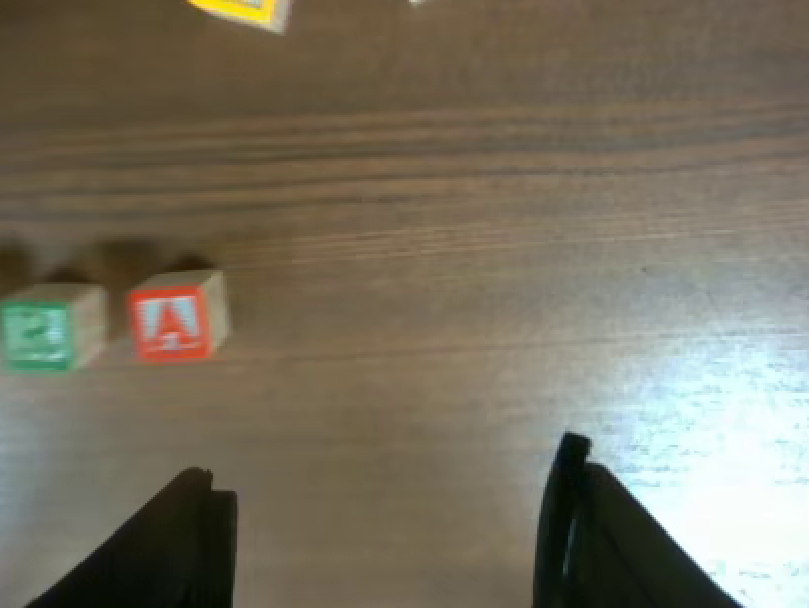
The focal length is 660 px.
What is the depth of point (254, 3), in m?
0.233
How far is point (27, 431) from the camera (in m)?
0.309
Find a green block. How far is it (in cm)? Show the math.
Position in the image: (37, 323)
Edge pixels: (1, 336), (75, 336)
Apparent span = 75 - 1 = 74 px
Physical span ≈ 3.1 cm
Distance = focal length * physical span / apparent span = 660 * 3.1 / 74 = 27.6 cm
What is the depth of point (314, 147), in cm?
27.3
